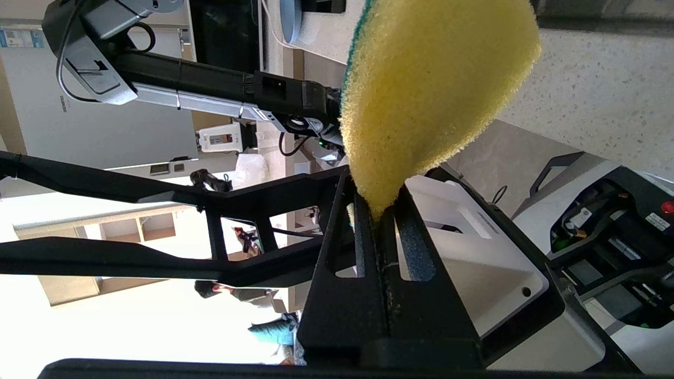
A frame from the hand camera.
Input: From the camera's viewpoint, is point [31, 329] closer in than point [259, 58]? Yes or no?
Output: No
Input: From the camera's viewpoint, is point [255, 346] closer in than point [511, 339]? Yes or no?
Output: No
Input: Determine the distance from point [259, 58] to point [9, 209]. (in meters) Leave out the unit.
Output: 2.87
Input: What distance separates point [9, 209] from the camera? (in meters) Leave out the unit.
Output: 2.81
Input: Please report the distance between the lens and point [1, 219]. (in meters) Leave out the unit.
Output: 2.72
